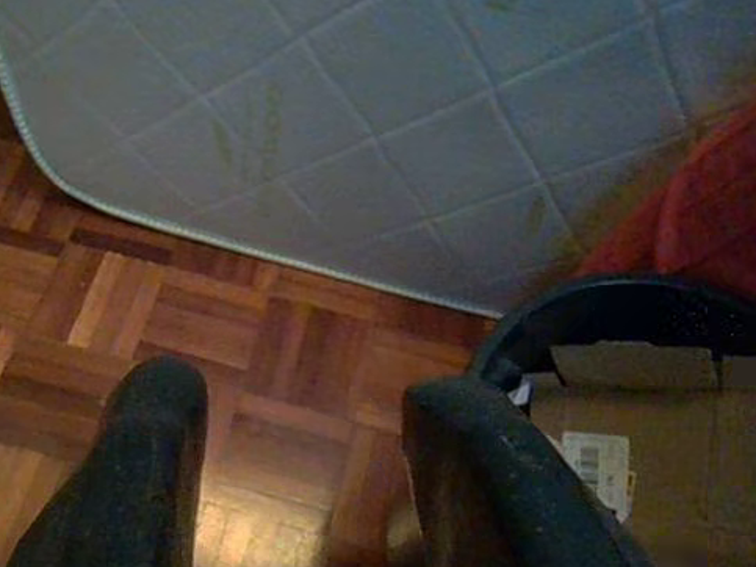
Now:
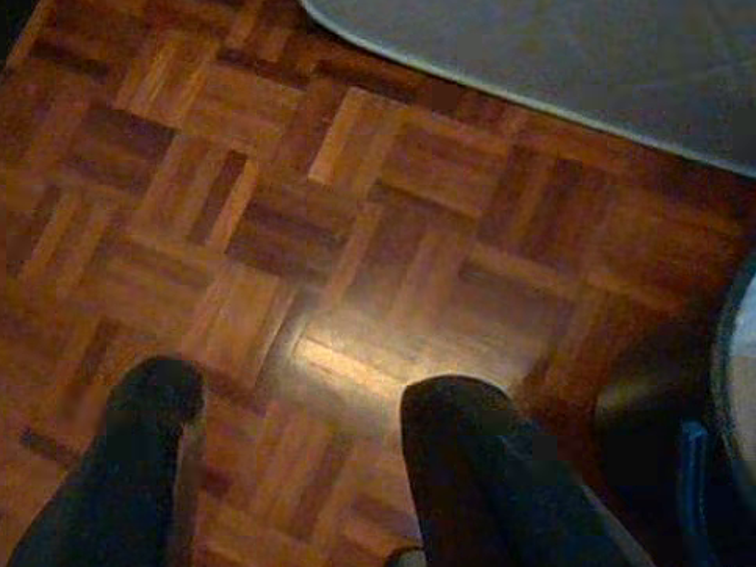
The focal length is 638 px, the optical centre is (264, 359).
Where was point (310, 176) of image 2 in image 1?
[70, 341]
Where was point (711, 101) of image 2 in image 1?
[426, 250]
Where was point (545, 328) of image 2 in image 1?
[325, 473]
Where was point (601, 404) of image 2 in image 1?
[391, 539]
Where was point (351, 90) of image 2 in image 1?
[107, 255]
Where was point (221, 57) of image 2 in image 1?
out of view
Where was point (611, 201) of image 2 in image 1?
[365, 343]
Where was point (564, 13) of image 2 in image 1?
[288, 179]
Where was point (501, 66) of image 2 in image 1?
[246, 228]
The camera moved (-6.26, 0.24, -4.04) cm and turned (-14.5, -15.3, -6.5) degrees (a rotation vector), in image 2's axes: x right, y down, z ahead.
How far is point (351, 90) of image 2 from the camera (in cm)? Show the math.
In image 1: (107, 255)
Lens distortion: small
Without the rotation = (107, 255) rotated by (14.5, 15.3, 6.5) degrees = (298, 74)
Shift in x = 298 - 351 = -53 px
Pixels from centre = 298 - 264 = 34 px
Depth = (focal length × move right - pixels from centre × move ahead) / shift = (638 × (-6.26) - 34 × (-4.04)) / (-53) = (-3993.88 - (-137.36)) / (-53) = -3856.52 / (-53) = 72.8 cm
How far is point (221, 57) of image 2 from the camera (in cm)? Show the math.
In image 1: out of view, so can't triangulate
Depth by eye ≈ 74.5 cm
